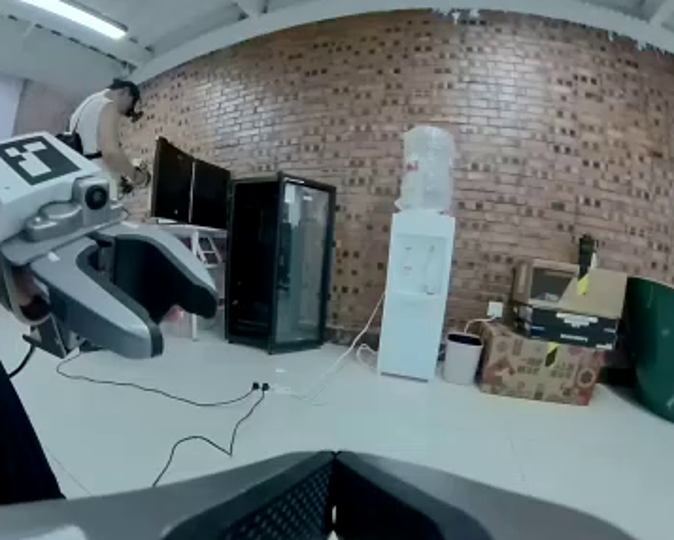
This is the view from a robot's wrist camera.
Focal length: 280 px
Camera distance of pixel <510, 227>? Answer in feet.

5.1 feet.

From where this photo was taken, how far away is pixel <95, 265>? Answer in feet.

That's 0.5 feet.

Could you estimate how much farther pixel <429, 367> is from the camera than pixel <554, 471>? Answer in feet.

Around 2.3 feet, I think.

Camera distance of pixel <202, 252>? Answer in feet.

Maybe 6.1 feet.

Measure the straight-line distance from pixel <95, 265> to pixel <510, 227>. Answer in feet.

Roughly 6.1 feet.

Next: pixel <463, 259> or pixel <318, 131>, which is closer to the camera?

Pixel <463, 259>, by the look of it.

